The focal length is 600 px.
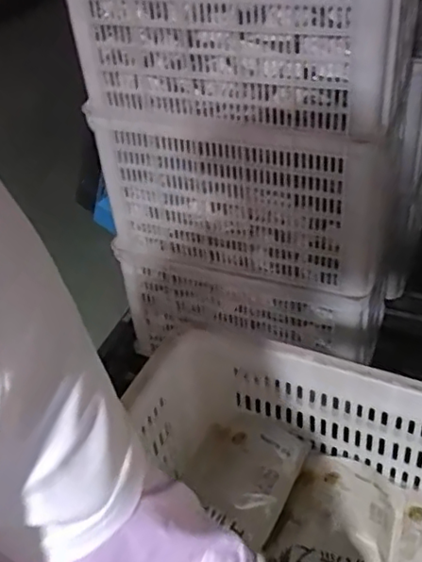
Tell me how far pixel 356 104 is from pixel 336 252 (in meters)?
0.31

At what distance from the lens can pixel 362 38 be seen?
0.87 metres

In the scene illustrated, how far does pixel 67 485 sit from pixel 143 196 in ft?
3.36

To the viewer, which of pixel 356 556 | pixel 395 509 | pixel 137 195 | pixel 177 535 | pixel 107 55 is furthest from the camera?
pixel 137 195

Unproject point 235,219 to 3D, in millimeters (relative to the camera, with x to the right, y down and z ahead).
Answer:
(50, -127, 1193)

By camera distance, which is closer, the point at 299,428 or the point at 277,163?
the point at 299,428

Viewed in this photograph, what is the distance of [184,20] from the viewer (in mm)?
953

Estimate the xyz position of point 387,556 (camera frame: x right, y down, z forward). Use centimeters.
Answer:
(17.4, 26.7, 63.1)

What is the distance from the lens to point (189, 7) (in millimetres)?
934

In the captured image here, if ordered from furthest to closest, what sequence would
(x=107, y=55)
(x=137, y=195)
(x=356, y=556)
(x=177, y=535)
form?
(x=137, y=195) → (x=107, y=55) → (x=356, y=556) → (x=177, y=535)

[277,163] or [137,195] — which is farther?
[137,195]

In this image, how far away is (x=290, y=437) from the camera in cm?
74.4

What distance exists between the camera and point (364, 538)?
0.65 metres

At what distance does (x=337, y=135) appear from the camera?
969 mm

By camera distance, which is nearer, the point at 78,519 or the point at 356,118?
the point at 78,519

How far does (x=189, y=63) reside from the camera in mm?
1009

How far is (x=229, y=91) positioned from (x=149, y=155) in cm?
23.6

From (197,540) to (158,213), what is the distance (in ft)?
3.18

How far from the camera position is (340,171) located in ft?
3.35

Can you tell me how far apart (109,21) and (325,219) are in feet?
1.75

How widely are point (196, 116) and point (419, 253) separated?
106.9 centimetres

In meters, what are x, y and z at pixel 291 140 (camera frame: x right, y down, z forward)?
(0.142, -0.248, 1.029)

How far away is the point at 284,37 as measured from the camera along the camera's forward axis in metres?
0.91
